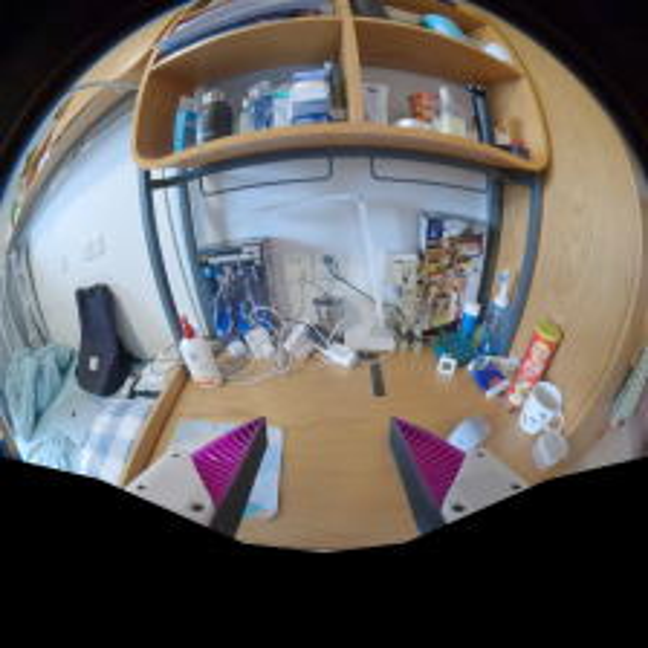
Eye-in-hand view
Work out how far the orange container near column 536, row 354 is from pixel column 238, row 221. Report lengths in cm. 80.4 centimetres
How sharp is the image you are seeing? Rather soft and low-resolution.
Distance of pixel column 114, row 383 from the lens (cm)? 72.2 centimetres
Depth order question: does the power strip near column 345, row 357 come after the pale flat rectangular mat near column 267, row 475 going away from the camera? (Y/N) Y
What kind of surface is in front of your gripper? It is a light-coloured wooden desktop.
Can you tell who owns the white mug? No, the photo can't show that.
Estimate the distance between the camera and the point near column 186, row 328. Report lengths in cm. 50.8 centimetres
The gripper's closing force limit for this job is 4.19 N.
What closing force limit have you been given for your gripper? My gripper's closing force limit is 4.19 N.
